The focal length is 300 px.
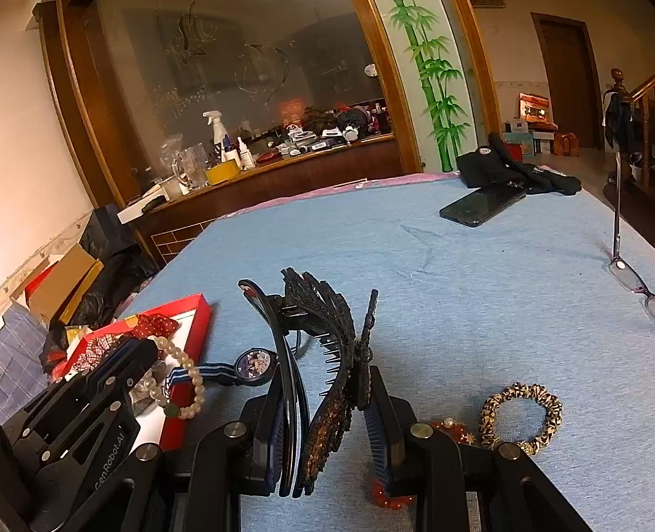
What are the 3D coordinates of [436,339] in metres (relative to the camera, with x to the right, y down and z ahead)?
(0.094, 0.062, 0.239)

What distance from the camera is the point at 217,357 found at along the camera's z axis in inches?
11.72

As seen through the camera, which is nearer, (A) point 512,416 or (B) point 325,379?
(A) point 512,416

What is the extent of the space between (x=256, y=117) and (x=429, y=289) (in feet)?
2.99

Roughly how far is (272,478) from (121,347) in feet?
0.52

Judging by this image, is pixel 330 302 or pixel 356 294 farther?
pixel 356 294

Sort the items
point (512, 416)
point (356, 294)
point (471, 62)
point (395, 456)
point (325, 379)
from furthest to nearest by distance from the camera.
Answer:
point (471, 62), point (356, 294), point (325, 379), point (512, 416), point (395, 456)

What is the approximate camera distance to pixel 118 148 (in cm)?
108.9

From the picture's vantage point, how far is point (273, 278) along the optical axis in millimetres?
411

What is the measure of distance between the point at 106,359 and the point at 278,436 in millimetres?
148

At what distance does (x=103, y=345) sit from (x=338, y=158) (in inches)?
27.69

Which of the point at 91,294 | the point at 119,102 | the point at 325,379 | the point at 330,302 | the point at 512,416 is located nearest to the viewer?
the point at 330,302

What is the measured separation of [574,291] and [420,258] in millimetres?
191

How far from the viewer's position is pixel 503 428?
5.88 inches

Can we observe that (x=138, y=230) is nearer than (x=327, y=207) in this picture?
No

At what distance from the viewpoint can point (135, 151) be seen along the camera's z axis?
1.16 metres

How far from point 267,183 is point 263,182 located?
0.45 inches

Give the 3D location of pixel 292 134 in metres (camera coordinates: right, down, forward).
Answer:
(-0.108, -0.415, 0.860)

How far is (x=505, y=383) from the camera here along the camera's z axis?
0.588 feet

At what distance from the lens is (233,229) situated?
2.149 feet

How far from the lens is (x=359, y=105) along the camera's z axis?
81.9cm

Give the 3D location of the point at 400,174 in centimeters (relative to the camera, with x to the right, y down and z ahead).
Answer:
(20.3, -26.0, 78.9)

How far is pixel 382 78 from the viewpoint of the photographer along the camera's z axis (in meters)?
0.65
